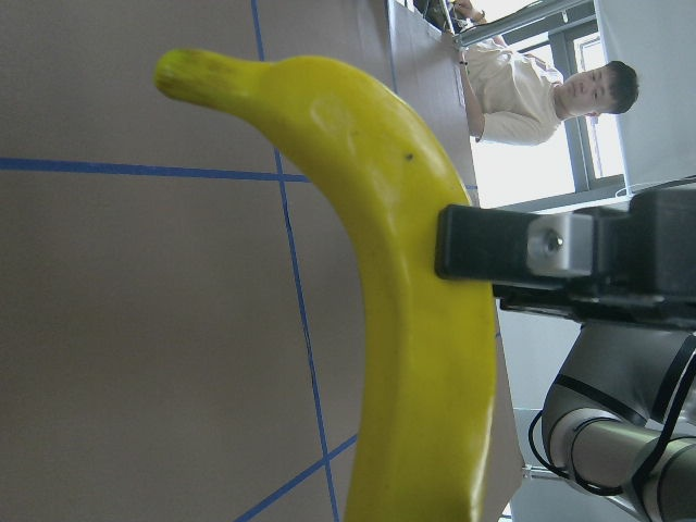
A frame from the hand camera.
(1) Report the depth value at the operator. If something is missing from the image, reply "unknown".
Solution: 203.3 centimetres
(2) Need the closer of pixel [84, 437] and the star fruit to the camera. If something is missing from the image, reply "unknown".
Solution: unknown
